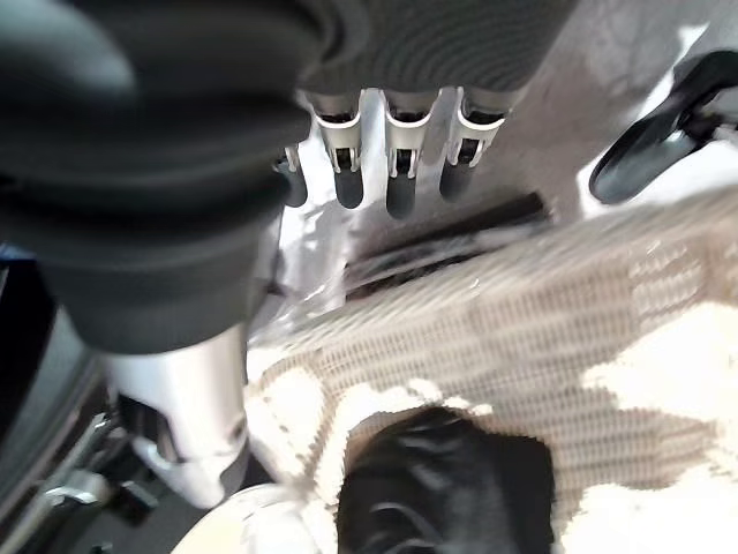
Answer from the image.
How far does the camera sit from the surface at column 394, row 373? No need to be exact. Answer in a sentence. The depth of the surface at column 394, row 373 is 29 cm.
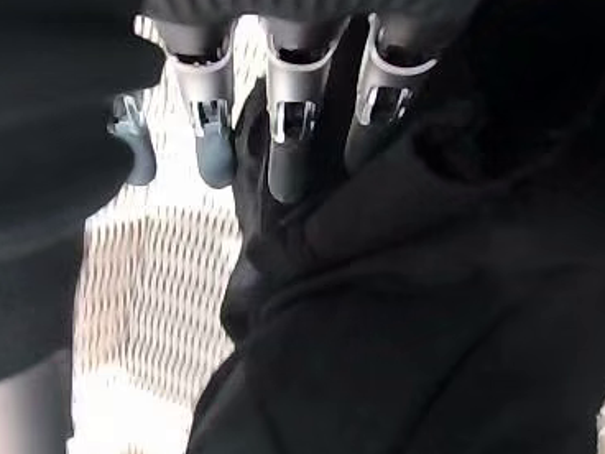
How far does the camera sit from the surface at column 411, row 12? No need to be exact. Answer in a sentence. The depth of the surface at column 411, row 12 is 9 cm.
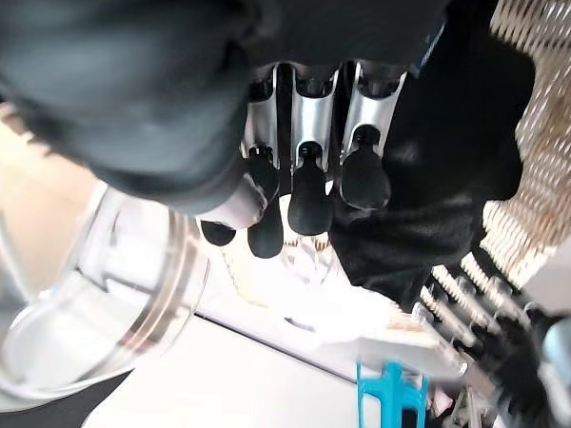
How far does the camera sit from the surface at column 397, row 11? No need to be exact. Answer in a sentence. The depth of the surface at column 397, row 11 is 7 cm.
